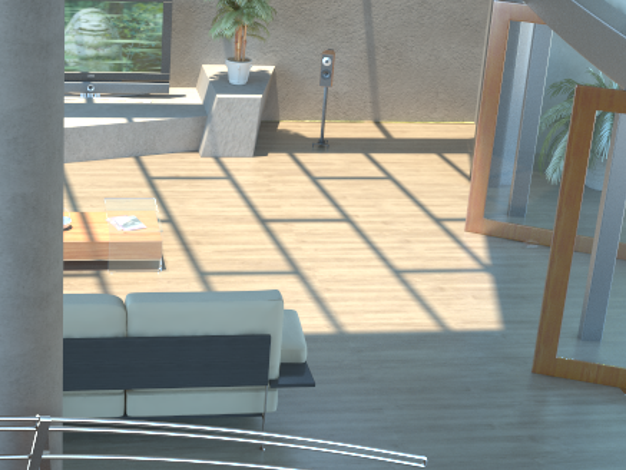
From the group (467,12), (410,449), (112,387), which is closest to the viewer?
(112,387)

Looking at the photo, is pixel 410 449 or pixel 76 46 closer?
pixel 410 449

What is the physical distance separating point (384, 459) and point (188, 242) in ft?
15.7

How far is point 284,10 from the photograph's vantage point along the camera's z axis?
12998mm

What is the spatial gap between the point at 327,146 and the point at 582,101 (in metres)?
5.13

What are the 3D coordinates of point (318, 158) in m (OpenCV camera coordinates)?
(0.05, -0.75, 12.40)

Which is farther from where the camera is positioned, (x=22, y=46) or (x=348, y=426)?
(x=348, y=426)

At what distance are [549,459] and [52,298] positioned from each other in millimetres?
3951

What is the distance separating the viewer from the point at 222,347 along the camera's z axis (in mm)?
7063

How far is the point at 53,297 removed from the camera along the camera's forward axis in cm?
456

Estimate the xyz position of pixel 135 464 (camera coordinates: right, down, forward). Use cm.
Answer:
(-100, 129, 712)

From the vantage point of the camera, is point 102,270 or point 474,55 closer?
point 102,270

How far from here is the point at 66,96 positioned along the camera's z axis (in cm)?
1246

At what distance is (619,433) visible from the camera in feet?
26.0

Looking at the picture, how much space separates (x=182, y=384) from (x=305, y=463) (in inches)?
33.5

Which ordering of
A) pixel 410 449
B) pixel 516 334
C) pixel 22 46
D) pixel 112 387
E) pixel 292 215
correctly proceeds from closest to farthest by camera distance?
pixel 22 46, pixel 112 387, pixel 410 449, pixel 516 334, pixel 292 215

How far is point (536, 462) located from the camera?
7517mm

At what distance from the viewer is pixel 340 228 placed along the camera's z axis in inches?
422

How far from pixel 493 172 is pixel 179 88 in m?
3.90

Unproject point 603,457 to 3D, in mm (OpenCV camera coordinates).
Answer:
(1710, 1313, 7627)

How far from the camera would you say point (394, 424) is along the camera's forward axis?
7.78 meters

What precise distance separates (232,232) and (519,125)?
2.49 metres

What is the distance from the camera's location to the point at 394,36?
1334cm
